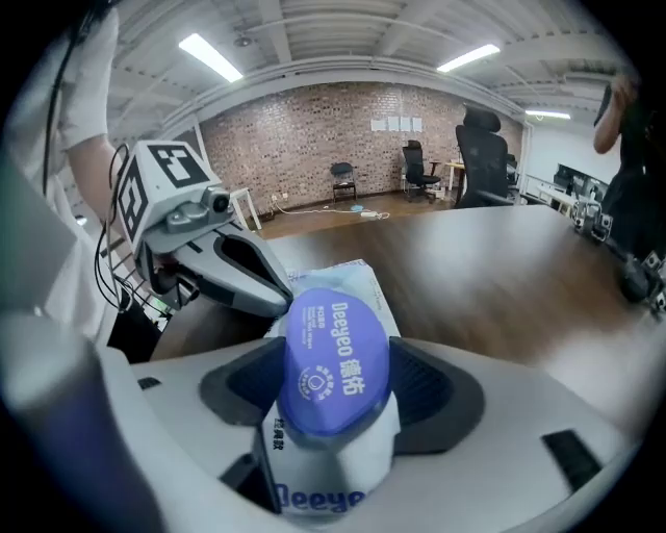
(1) Could you estimate how far the point at (387, 260) is from the camera, in centimeters? Write numbers in words.
Solution: twenty-one centimetres
(2) Tell me how far into the scene the brick wall at (313, 135) sits, measured from the camera. I need it in centimeters. Write numbers in words.
Solution: two hundred forty-three centimetres
(3) Looking at this photo, what's the depth of the wet wipes pack at (333, 359), in centimeters? Write numbers in words.
Solution: nine centimetres
(4) Any idea how far the point at (339, 188) is from the brick wall at (313, 135), in centimeters? Write numbers in words.
Solution: one hundred thirteen centimetres
(5) camera to the point at (374, 295) distance pls
I need it in centimeters. Write numbers in words.
Solution: fourteen centimetres
(6) How far away from the viewer does the point at (305, 153) sit, in centimeters? Write numbers in words.
Solution: two hundred sixty-one centimetres
(7) How far off is the point at (339, 188) from whoever took this picture, in centimeters? Write numbers in words.
Solution: two hundred eighty-one centimetres
